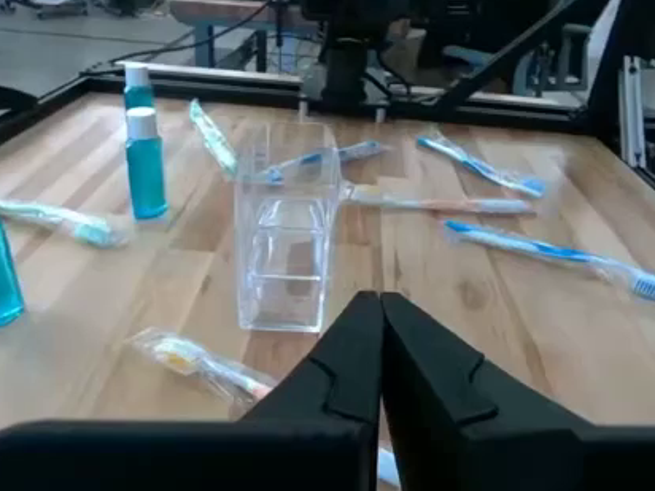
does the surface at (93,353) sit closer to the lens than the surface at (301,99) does Yes
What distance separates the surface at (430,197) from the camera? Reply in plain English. Estimated at 51.7 cm.
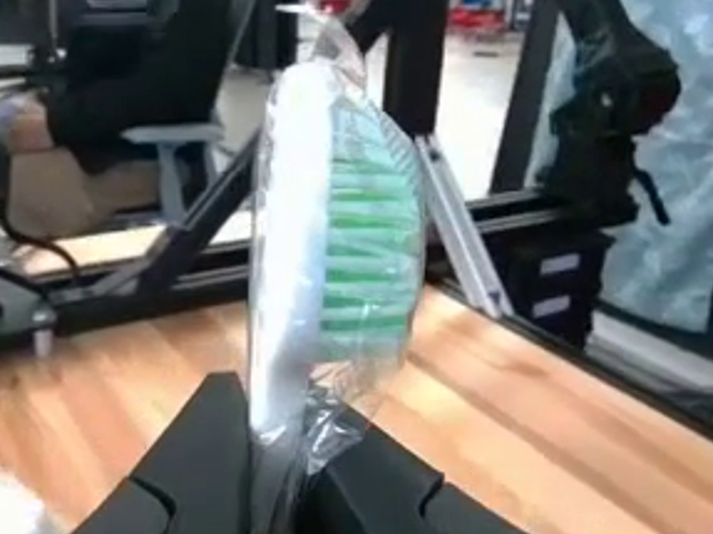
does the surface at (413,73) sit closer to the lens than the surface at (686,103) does Yes
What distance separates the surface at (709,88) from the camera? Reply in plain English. Estimated at 233.0 cm.
